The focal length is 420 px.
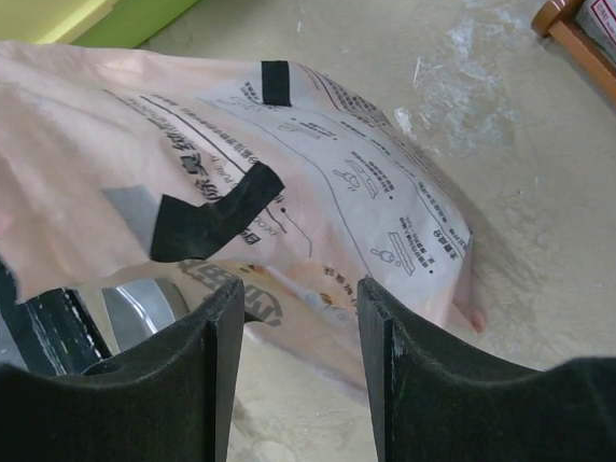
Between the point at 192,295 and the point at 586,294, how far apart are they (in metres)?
0.334

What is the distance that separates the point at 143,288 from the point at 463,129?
33.7cm

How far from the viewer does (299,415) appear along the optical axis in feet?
1.228

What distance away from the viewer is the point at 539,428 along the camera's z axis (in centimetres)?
4.0

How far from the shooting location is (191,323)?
0.099 m

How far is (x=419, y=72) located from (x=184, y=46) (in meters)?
0.235

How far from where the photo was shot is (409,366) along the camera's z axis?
0.251 ft

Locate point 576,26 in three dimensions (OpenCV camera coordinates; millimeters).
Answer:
(174, -132, 275)

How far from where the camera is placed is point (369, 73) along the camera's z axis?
13.78 inches

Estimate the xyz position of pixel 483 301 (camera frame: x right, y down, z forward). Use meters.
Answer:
(0.131, 0.053, 0.317)

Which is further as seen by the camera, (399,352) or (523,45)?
(523,45)

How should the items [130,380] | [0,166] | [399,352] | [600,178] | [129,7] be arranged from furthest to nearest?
[129,7]
[600,178]
[0,166]
[399,352]
[130,380]

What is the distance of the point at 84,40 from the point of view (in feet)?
1.245

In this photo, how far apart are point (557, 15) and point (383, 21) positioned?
0.128 m

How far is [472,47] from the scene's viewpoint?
32.0cm

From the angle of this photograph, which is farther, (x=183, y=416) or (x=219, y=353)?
(x=219, y=353)

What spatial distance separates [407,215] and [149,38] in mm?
358

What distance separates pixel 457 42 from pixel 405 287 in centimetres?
21.0

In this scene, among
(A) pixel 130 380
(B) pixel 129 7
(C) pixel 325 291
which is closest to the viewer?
(A) pixel 130 380

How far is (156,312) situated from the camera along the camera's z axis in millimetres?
432

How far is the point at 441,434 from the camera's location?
0.197 feet

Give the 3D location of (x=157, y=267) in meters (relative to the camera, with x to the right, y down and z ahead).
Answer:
(-0.056, 0.014, 0.156)

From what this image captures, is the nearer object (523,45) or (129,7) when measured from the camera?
(523,45)
